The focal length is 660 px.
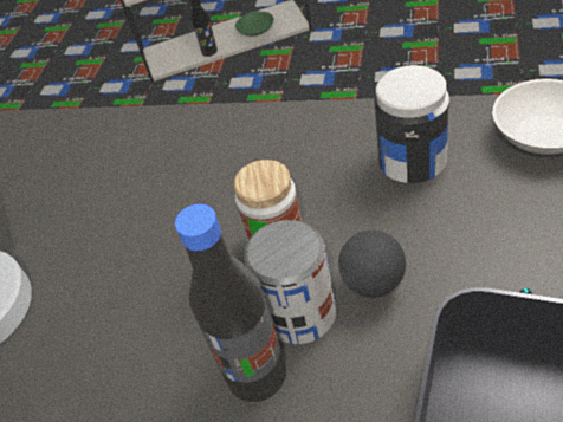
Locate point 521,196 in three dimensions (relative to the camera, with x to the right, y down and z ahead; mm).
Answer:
(260, -15, 738)

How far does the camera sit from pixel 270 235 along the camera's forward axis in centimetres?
61.4

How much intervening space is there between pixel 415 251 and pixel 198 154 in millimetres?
320

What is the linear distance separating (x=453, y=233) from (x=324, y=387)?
22.2cm

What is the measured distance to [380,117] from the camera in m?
0.723

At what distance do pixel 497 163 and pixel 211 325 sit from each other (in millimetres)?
417

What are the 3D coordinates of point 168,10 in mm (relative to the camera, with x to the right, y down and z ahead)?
(-444, -790, 2591)

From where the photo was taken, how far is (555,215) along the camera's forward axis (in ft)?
2.342

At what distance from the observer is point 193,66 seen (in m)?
2.298

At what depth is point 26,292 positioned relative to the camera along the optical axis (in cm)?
74.0

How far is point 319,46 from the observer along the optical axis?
7.412 ft

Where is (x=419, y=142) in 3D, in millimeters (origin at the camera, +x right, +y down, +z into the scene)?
(148, -74, 721)

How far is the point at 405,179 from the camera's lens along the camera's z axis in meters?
0.767

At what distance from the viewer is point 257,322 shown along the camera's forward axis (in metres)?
0.545

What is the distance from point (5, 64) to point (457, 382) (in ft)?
7.870

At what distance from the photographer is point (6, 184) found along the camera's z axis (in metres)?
0.895
